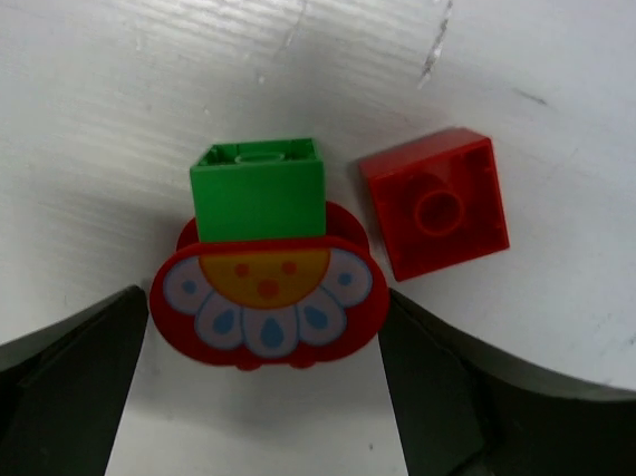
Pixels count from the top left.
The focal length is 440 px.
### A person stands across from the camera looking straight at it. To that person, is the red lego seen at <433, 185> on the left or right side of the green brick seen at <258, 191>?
left

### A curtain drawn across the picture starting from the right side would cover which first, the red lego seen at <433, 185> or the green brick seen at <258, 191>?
the red lego

